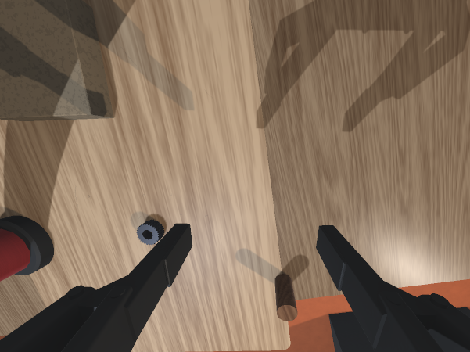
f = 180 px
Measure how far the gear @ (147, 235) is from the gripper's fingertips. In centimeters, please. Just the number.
19.6
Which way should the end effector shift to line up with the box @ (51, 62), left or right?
left
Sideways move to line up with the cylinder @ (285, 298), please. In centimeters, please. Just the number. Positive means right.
3.7
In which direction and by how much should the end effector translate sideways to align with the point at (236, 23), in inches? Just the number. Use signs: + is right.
-0.8
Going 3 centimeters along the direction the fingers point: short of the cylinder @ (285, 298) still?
yep
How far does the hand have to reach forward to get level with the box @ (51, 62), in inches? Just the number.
4.0
